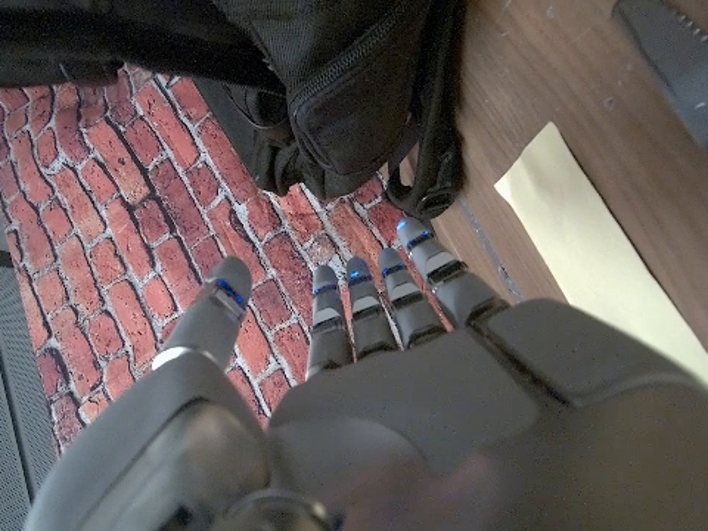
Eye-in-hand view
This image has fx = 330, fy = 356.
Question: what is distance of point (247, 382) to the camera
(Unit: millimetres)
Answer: Maybe 615 mm.

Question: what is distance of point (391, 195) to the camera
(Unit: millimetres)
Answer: Maybe 384 mm.

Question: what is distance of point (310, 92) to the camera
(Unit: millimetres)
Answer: Maybe 162 mm.

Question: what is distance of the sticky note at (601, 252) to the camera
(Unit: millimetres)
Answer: Maybe 193 mm.

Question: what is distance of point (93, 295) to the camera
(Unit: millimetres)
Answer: Maybe 668 mm.

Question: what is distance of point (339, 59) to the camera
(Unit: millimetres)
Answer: Maybe 154 mm.

